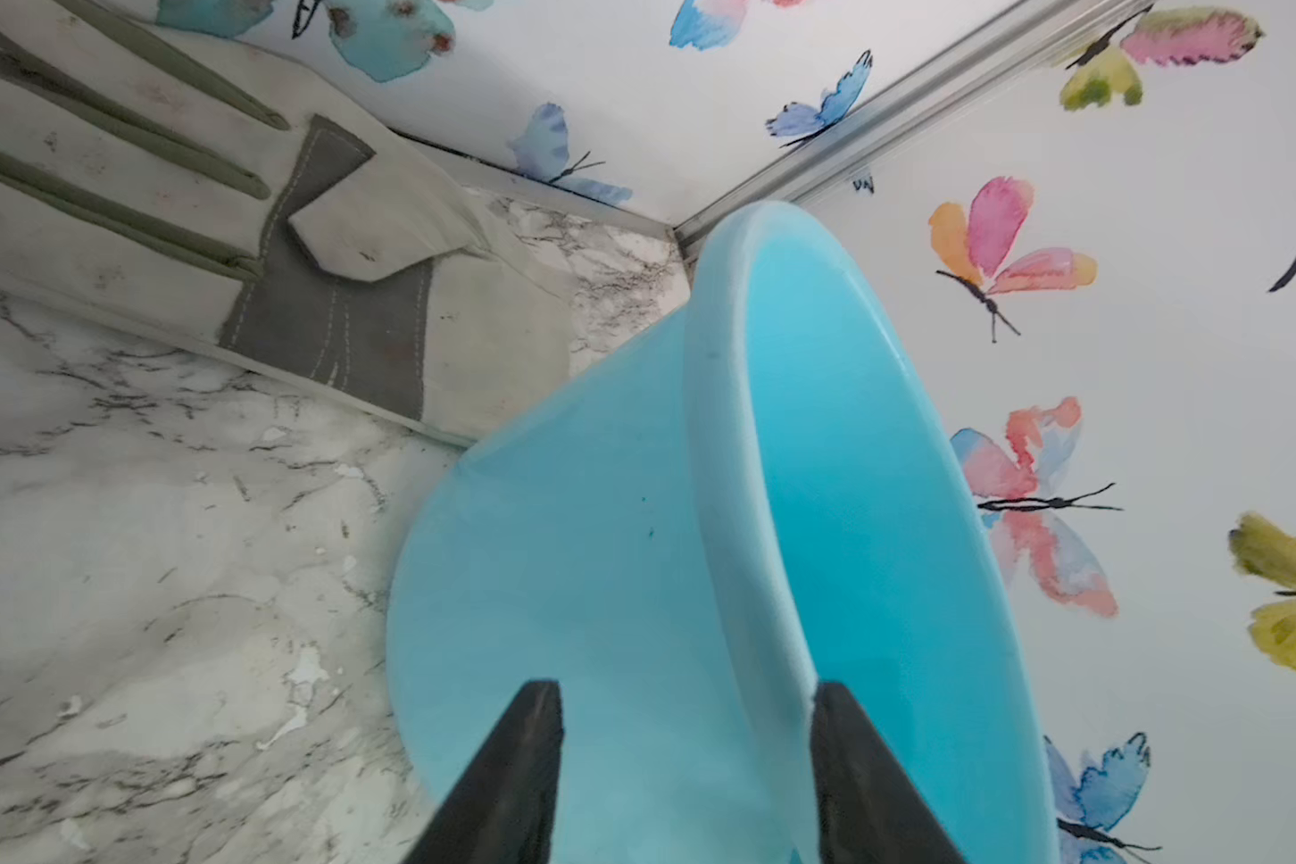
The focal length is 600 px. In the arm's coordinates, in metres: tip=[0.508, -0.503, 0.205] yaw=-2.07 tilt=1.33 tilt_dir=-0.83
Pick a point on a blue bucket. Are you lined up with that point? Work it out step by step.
Blue bucket: at (709, 538)
Where the gripper would land, going straight down: (212, 793)
Error right in the image ≈ 0.008 m
Error up in the image ≈ 0.028 m
Image right, in the arm's axes = (cos(yaw), sin(yaw)) = (cos(-2.07), sin(-2.07)) = (-0.479, -0.878)
Image up, in the arm's axes = (-sin(yaw), cos(yaw)) = (0.878, -0.479)
Move = error right · image right + error up · image up = 0.008 · (-0.479, -0.878) + 0.028 · (0.878, -0.479) = (0.021, -0.020) m
Goal = tip + move = (0.508, -0.503) + (0.021, -0.020) = (0.529, -0.523) m
Distance to move = √(0.021² + (-0.020)²) = 0.029 m
Lined up (within 0.02 m)? 0.029 ≥ 0.02, so no
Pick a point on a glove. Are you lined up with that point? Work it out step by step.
Glove: at (179, 192)
Where the gripper would land, going straight down: (212, 793)
Error right in the image ≈ -0.090 m
Error up in the image ≈ 0.159 m
Image right, in the arm's axes = (cos(yaw), sin(yaw)) = (cos(-2.07), sin(-2.07)) = (-0.479, -0.878)
Image up, in the arm's axes = (-sin(yaw), cos(yaw)) = (0.878, -0.479)
Move = error right · image right + error up · image up = -0.090 · (-0.479, -0.878) + 0.159 · (0.878, -0.479) = (0.183, 0.003) m
Goal = tip + move = (0.508, -0.503) + (0.183, 0.003) = (0.691, -0.500) m
Distance to move = √(0.183² + 0.003²) = 0.183 m
Lined up (within 0.02 m)? 0.183 ≥ 0.02, so no
